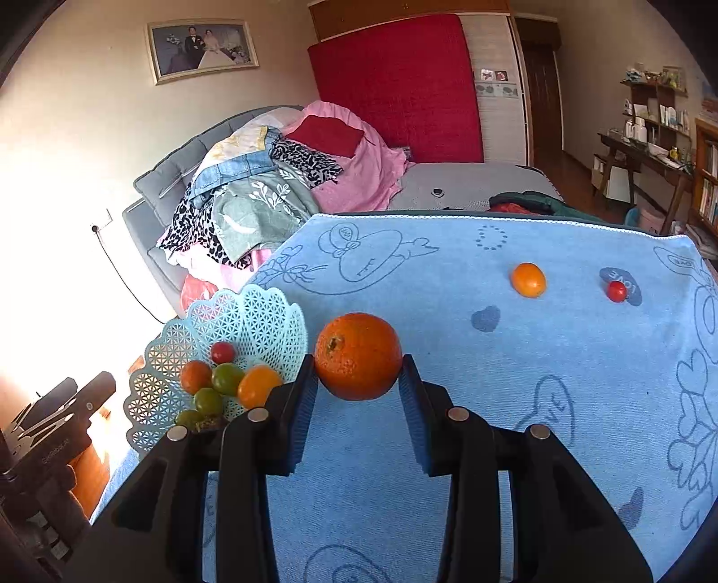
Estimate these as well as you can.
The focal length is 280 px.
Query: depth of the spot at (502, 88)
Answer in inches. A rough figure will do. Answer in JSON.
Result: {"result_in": 82}
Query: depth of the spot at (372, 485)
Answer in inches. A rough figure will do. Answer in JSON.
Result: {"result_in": 6}
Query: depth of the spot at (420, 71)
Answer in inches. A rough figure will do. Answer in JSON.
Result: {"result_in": 82}
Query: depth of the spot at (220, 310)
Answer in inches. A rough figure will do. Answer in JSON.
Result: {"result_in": 12}
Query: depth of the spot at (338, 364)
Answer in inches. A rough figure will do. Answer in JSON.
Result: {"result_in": 4}
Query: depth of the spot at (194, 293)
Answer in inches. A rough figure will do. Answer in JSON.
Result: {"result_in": 50}
